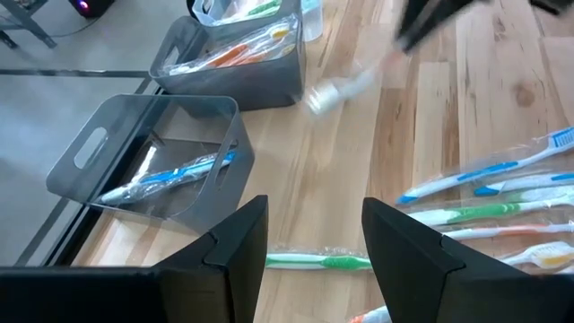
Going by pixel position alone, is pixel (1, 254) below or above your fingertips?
Pixel (1, 254) appears below the fingertips in the camera image.
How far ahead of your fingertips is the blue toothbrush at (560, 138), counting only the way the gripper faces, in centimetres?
About 17.8 cm along the axis.
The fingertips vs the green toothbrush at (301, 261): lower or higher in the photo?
In the photo, the fingertips appear higher than the green toothbrush at (301, 261).
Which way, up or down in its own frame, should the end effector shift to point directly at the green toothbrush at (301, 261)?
Go down.
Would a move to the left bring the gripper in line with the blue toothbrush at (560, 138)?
Nope.
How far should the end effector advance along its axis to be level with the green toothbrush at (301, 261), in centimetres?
The green toothbrush at (301, 261): 13.0 cm.
